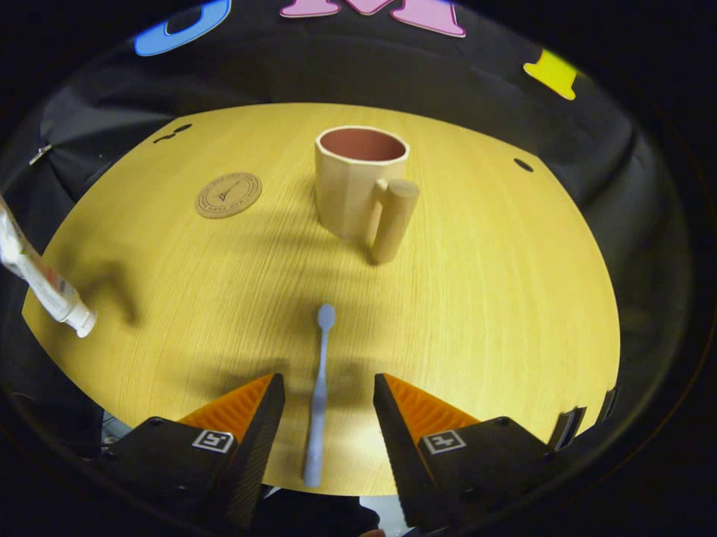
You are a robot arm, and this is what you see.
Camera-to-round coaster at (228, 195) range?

approximately 26 cm

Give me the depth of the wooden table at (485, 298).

approximately 21 cm

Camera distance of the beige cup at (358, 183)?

approximately 18 cm

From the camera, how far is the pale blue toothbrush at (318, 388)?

approximately 15 cm

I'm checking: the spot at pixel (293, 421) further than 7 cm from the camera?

yes

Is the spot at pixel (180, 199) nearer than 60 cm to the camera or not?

yes

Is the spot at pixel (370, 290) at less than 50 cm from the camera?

yes

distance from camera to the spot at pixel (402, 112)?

approximately 47 cm

